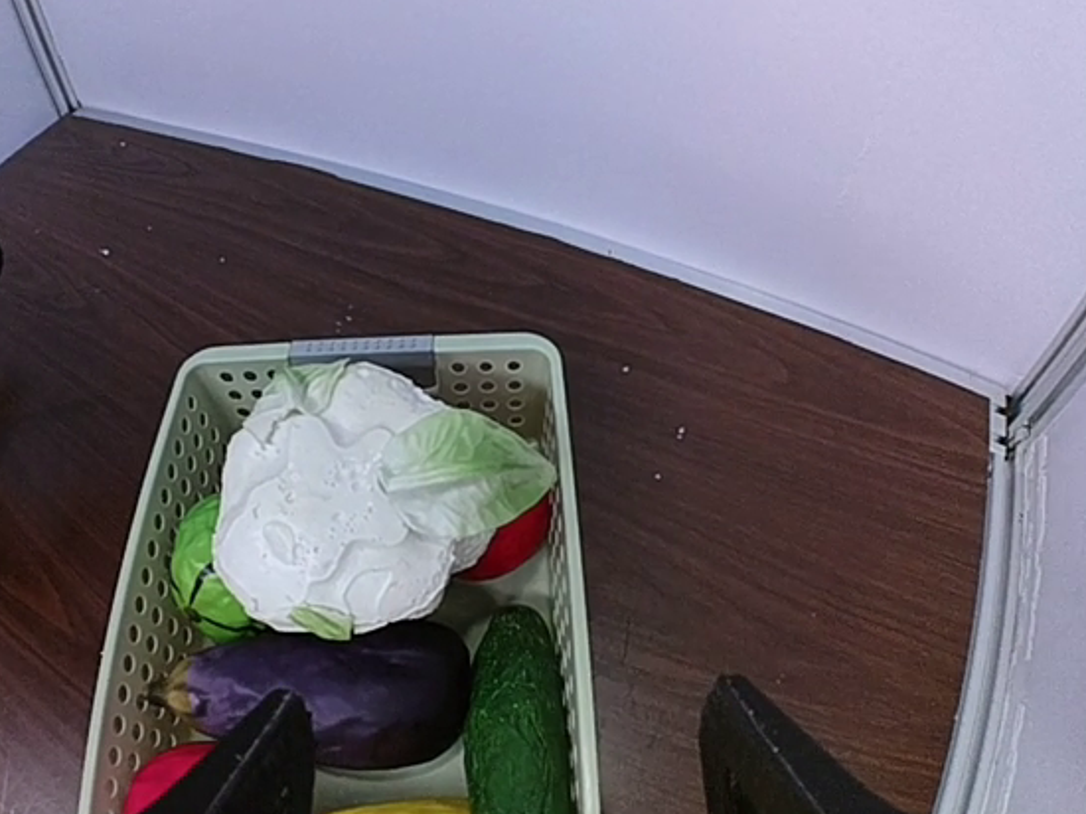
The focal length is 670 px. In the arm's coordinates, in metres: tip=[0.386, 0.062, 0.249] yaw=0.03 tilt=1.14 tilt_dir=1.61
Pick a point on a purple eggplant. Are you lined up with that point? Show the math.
Purple eggplant: pixel (386, 692)
Going straight down, the gripper lands at: (514, 796)
Offset right in the image ≈ -0.051 m
Offset up in the image ≈ 0.043 m
Image right, in the arm's axes = (cos(yaw), sin(yaw)) = (cos(0.03), sin(0.03)) = (1.000, 0.030)
Image up, in the arm's axes = (-sin(yaw), cos(yaw)) = (-0.030, 1.000)
Move = offset right × image right + offset up × image up = -0.051 × (1.000, 0.030) + 0.043 × (-0.030, 1.000) = (-0.052, 0.041) m
Target = tip + move = (0.386, 0.062) + (-0.052, 0.041) = (0.334, 0.103) m
Distance to move = √((-0.052)² + 0.041²) = 0.066 m
Lined up (within 0.02 m)? 0.066 ≥ 0.02, so no
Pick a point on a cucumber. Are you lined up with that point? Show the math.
Cucumber: pixel (516, 722)
Going straight down, the gripper lands at: (514, 796)
Offset right in the image ≈ 0.001 m
Offset up in the image ≈ 0.032 m
Image right, in the arm's axes = (cos(yaw), sin(yaw)) = (cos(0.03), sin(0.03)) = (1.000, 0.030)
Image up, in the arm's axes = (-sin(yaw), cos(yaw)) = (-0.030, 1.000)
Move = offset right × image right + offset up × image up = 0.001 × (1.000, 0.030) + 0.032 × (-0.030, 1.000) = (0.000, 0.032) m
Target = tip + move = (0.386, 0.062) + (0.000, 0.032) = (0.386, 0.094) m
Distance to move = √(0.000² + 0.032²) = 0.032 m
Lined up (within 0.02 m)? 0.032 ≥ 0.02, so no
